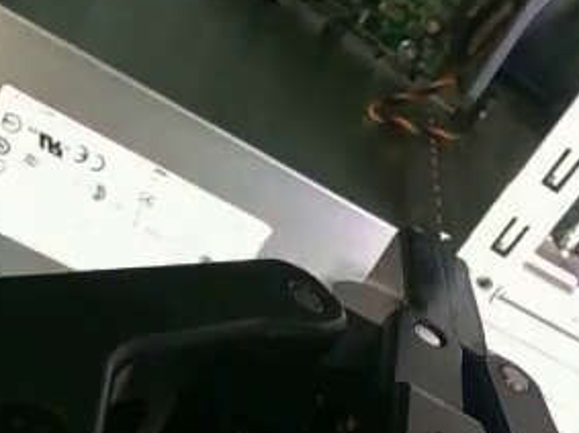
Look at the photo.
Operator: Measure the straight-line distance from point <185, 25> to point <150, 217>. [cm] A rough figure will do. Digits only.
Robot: 7
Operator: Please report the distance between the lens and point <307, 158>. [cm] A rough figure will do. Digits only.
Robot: 23
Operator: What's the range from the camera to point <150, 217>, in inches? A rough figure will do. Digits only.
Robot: 9
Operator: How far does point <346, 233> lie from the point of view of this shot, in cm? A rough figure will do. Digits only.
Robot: 23
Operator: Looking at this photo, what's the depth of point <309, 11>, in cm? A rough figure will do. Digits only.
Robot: 35
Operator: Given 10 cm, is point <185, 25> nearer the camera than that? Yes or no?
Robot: no
